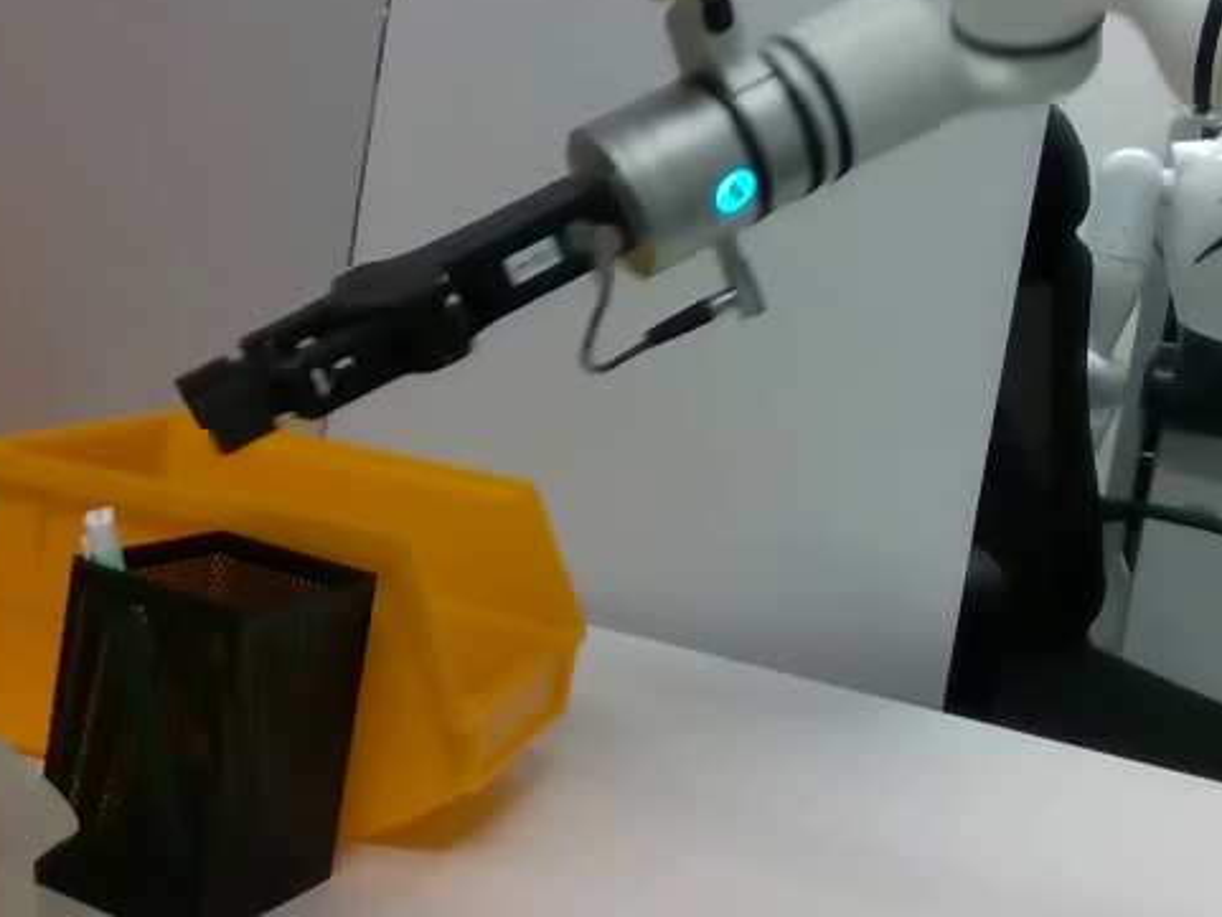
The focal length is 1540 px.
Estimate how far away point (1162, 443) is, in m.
2.578
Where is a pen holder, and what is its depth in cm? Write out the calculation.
Position in the image: (214, 715)
Endpoints: (54, 708), (348, 750)
Span in the image = sqrt((348 - 54)^2 + (750 - 708)^2) = 297 px
Physical span ≈ 9.6 cm
Distance from the camera = focal length * physical span / span in the image = 1540 * 9.6 / 297 = 49.8 cm
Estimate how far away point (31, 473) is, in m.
0.584
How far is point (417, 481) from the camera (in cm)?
68.1
